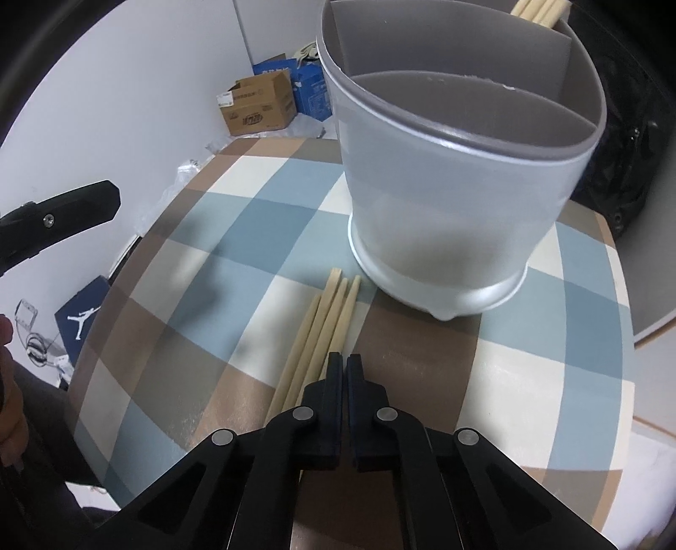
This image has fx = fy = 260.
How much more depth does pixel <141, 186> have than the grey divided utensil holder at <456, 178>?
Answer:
60.5 cm
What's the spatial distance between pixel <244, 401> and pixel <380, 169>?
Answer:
12.7 cm
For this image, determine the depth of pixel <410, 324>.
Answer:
13.7 cm
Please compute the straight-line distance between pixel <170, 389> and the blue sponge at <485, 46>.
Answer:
no blue sponge visible
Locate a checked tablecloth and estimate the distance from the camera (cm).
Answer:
<262, 220>, 18.8 cm
